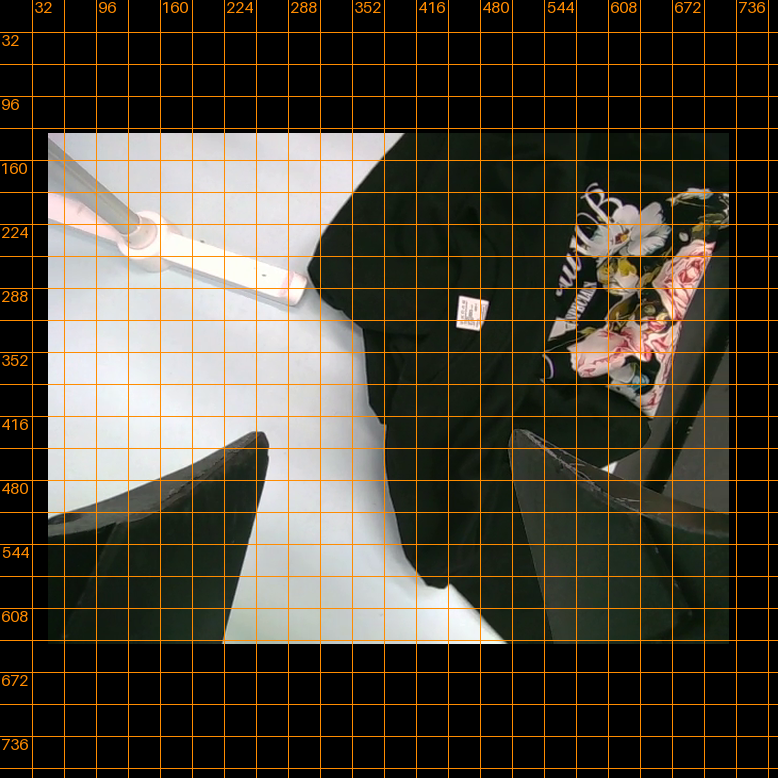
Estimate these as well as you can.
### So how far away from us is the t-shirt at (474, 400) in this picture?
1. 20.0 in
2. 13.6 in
2

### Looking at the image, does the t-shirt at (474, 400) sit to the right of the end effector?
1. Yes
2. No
1

